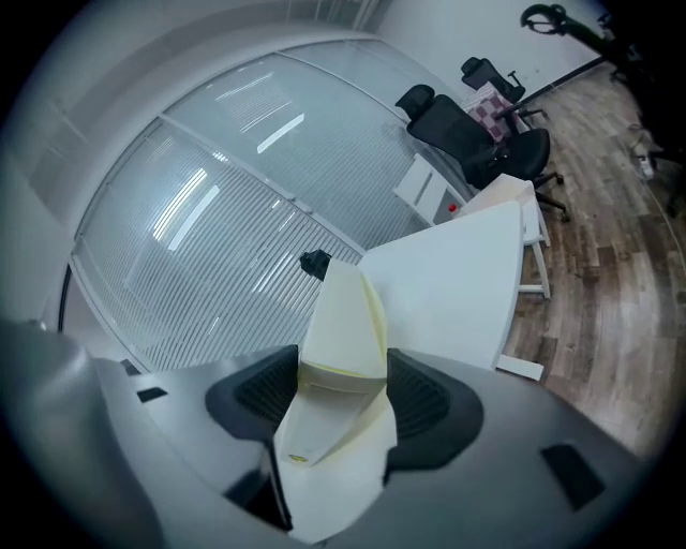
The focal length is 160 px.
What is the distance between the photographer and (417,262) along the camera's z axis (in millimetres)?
357

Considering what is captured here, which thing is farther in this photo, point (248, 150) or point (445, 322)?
point (248, 150)

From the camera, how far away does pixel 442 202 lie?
0.880 metres

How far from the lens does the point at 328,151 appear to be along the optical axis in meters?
0.724

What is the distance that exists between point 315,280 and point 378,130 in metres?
1.015

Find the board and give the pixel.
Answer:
(349, 310)

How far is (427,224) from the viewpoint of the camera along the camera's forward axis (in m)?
0.686

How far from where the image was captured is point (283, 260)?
2.160ft

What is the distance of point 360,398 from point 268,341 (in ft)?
2.172

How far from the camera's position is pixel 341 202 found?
0.727m

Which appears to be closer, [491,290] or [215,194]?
[491,290]

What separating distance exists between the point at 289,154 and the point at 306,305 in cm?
71.6

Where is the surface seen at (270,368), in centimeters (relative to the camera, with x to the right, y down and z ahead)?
(-3.4, 4.4, 6.3)

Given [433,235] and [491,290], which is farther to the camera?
[433,235]

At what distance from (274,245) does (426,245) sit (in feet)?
1.877

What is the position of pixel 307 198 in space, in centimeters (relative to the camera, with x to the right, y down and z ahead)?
(-16.8, -32.1, 67.9)

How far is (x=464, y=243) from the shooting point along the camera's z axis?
0.844ft

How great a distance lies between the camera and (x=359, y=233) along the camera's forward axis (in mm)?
746
